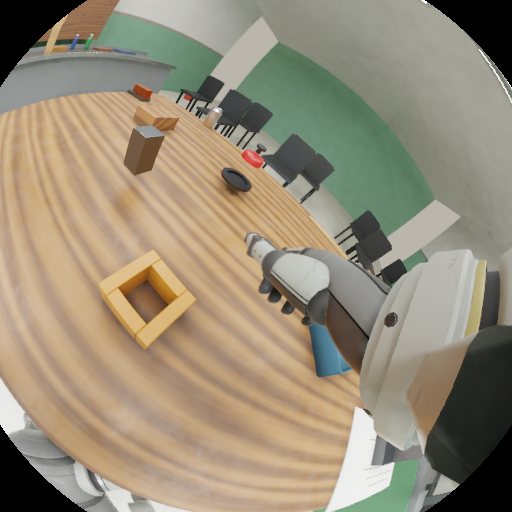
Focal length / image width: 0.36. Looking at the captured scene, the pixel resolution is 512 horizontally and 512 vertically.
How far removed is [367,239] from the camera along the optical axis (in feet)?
7.908

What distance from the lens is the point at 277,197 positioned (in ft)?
2.512

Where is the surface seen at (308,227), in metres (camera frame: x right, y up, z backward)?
(0.234, 0.127, -0.797)

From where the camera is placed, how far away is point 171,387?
0.196 metres

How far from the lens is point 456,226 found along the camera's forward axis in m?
3.096

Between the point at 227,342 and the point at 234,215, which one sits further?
the point at 234,215

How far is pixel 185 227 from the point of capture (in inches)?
14.66

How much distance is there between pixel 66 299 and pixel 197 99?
340.0 centimetres

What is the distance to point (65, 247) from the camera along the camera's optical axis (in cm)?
18.4

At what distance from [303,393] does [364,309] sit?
1.277ft

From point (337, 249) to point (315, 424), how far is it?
800 mm

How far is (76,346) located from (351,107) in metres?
7.763

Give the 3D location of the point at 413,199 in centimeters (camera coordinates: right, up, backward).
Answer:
(622.1, 223.2, -519.0)

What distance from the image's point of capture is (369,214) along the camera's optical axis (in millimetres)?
2944

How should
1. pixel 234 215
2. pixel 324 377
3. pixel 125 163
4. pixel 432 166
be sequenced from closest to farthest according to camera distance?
pixel 125 163 < pixel 324 377 < pixel 234 215 < pixel 432 166

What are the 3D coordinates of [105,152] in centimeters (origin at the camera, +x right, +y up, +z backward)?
(-39.5, 27.1, -31.6)

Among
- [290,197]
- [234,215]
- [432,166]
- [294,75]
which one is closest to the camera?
[234,215]

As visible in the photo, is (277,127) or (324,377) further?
(277,127)

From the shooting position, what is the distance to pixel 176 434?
0.153 metres

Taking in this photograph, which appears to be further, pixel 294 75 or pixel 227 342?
pixel 294 75

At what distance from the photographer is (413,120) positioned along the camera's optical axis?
2514 millimetres

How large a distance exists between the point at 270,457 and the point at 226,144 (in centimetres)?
110.1

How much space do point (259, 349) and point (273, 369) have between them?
52 mm
